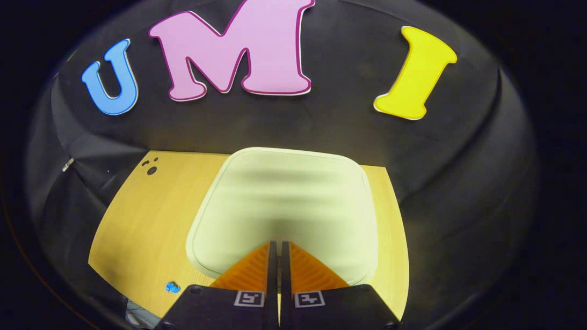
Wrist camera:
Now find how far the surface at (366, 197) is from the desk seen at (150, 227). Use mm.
621 mm
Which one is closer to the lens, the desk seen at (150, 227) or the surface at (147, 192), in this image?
The desk seen at (150, 227)
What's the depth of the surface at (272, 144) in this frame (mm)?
533 mm
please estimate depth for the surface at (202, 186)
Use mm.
531 mm
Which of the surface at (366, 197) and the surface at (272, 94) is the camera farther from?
The surface at (272, 94)
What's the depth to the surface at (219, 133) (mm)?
498 mm
